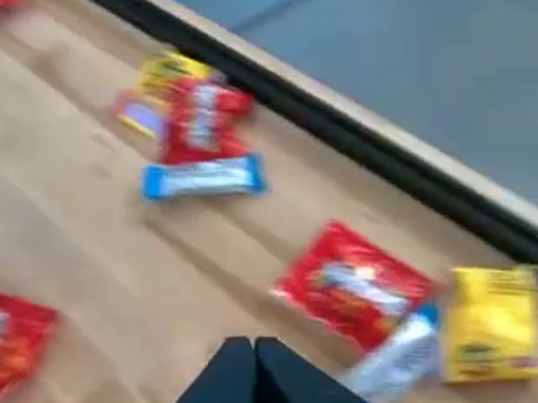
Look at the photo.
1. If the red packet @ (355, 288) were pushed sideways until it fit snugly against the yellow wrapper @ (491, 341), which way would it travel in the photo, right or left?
right
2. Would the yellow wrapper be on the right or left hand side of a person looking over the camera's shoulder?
right
